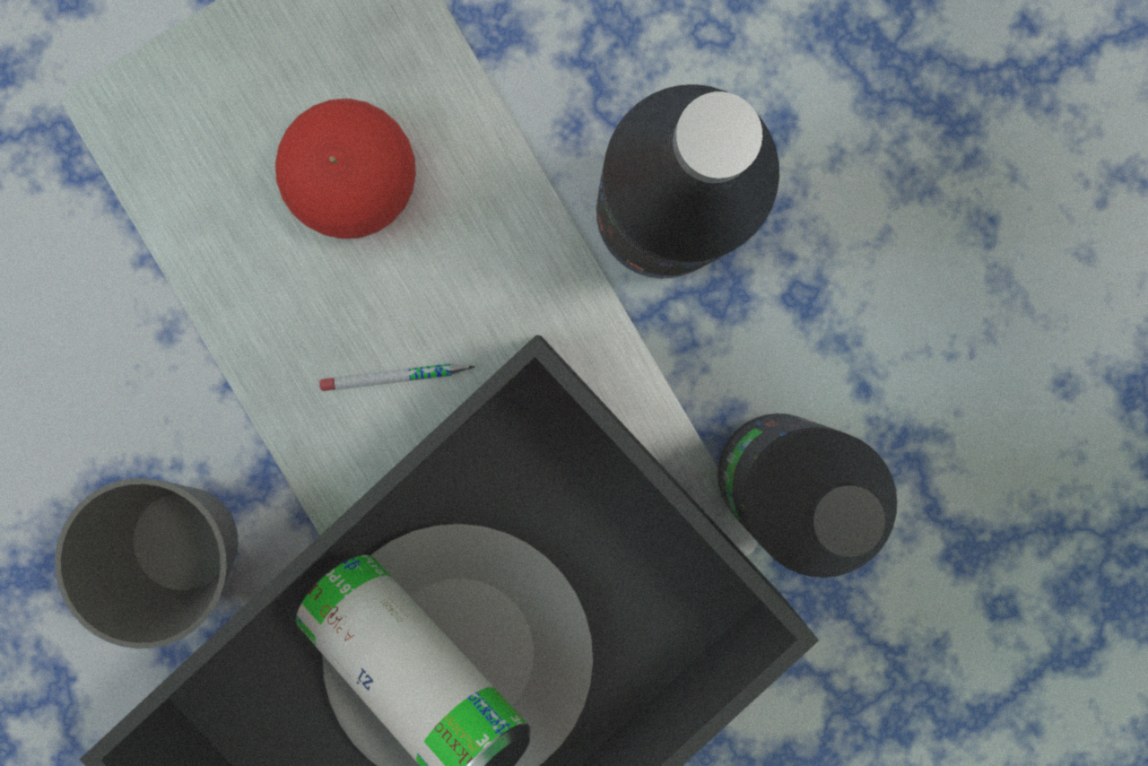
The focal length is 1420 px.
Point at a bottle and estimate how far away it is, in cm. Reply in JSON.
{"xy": [685, 180], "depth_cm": 53.4}
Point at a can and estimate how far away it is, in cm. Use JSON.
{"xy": [408, 668], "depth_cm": 70.8}
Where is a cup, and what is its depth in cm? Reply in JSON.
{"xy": [144, 561], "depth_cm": 80.0}
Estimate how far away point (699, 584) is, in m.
0.799
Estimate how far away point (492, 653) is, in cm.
79.6
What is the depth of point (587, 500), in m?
0.798
